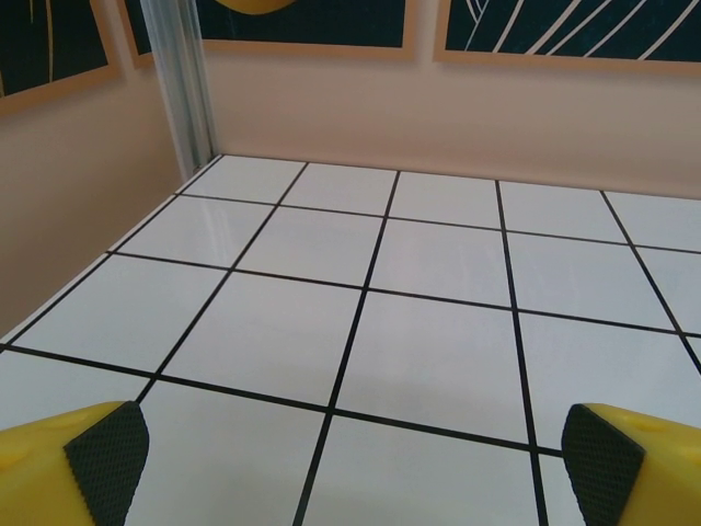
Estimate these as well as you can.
The camera is separated from the spot at pixel (389,282) by 0.308 m.
The spot at pixel (460,26) sits 0.408 m from the camera.
The z-distance from the camera to the spot at pixel (312,416) is 0.219 m.
Weighing the spot at pixel (638,212) against the spot at pixel (90,311) for camera distance, the nearer is the spot at pixel (90,311).
The distance from the camera to the spot at pixel (449,342) is 0.261 m.
Taking depth into account, the spot at pixel (636,229) and the spot at pixel (449,342) are 0.226 m apart.
The camera is separated from the spot at pixel (636,229) by 0.366 m.
